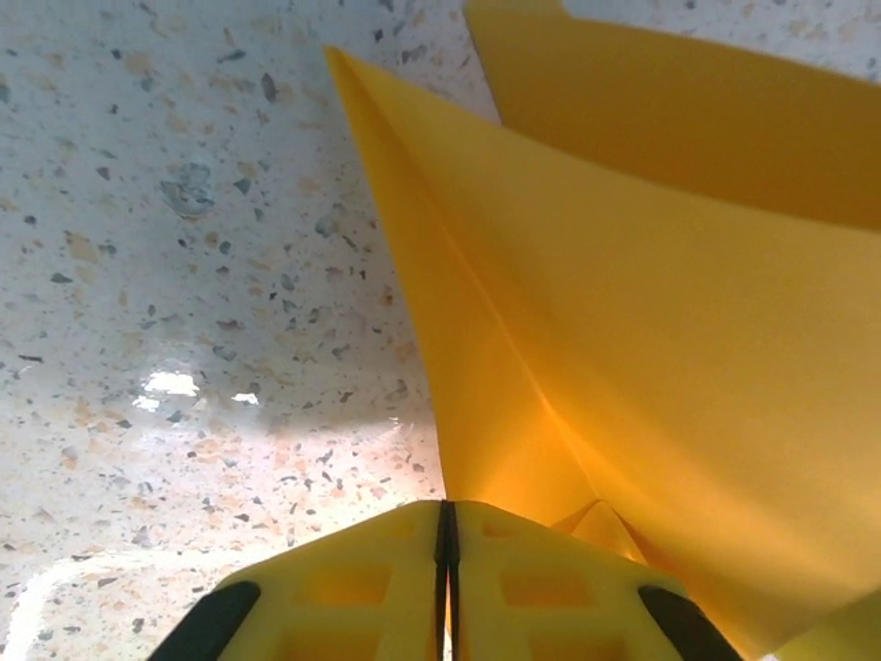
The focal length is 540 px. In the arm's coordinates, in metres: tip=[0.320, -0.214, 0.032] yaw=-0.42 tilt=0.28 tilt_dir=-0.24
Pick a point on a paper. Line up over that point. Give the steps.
Paper: pixel (661, 317)
Going straight down, the gripper lands at: (419, 451)
Gap right in the image: about 0.044 m
Gap up in the image: about 0.031 m
Image right, in the arm's axes = (cos(yaw), sin(yaw)) = (cos(-0.42), sin(-0.42)) = (0.913, -0.408)
Image up, in the arm's axes = (-sin(yaw), cos(yaw)) = (0.408, 0.913)
Move = gap right * image right + gap up * image up = 0.044 * (0.913, -0.408) + 0.031 * (0.408, 0.913) = (0.053, 0.010) m
New position = tip + move = (0.320, -0.214) + (0.053, 0.010) = (0.373, -0.204) m
Distance to move = sqrt(0.053^2 + 0.010^2) = 0.054 m
Lined up before moving (within 0.02 m)? 0.054 >= 0.02, so no
